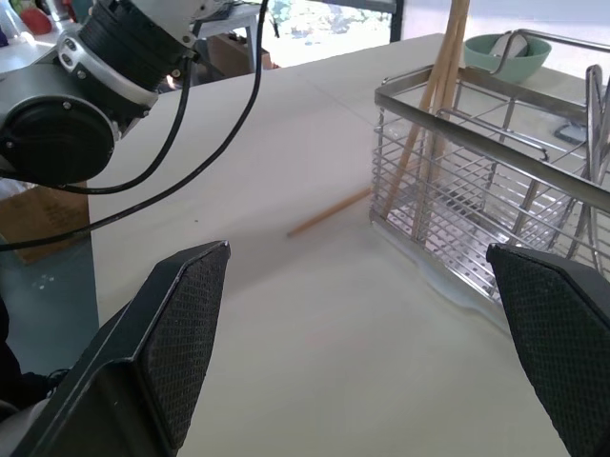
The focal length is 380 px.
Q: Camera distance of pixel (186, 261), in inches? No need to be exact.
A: 3 inches
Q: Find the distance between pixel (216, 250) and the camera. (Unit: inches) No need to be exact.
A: 4 inches
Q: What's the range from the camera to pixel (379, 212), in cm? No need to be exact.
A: 38 centimeters
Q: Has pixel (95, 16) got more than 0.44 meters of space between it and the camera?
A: No
